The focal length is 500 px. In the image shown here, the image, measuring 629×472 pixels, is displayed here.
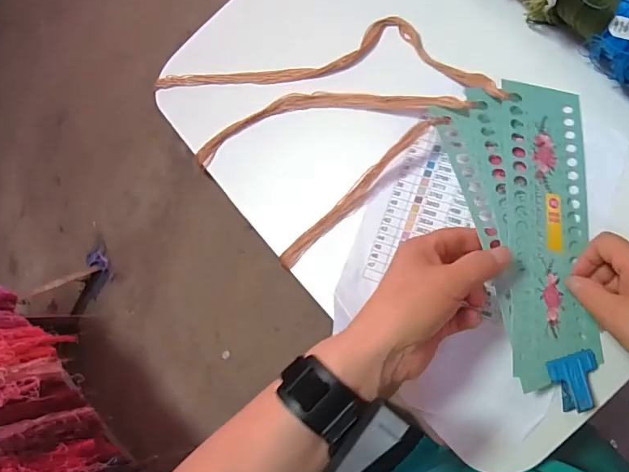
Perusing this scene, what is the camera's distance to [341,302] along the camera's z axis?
437mm

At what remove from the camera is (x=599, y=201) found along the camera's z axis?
1.265 ft

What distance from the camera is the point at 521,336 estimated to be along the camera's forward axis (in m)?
0.36

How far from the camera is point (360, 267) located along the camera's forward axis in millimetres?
440

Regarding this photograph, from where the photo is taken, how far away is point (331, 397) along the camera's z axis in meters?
0.29

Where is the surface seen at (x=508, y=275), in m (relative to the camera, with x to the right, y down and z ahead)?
(0.151, 0.030, 0.368)

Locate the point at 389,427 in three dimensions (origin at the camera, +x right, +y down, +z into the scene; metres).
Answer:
(0.041, 0.110, 0.271)

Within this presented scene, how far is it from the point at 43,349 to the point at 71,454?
311 mm

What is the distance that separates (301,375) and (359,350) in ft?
0.13

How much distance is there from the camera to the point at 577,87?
0.41 m

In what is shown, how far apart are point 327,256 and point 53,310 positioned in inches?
71.60

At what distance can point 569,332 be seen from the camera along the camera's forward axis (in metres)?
0.36

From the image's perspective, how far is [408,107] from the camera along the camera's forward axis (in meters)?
0.43

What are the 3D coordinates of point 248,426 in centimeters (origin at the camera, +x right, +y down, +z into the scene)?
(-4.5, 11.6, 29.5)

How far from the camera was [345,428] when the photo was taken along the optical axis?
0.951 feet

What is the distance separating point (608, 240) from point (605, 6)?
0.652 feet
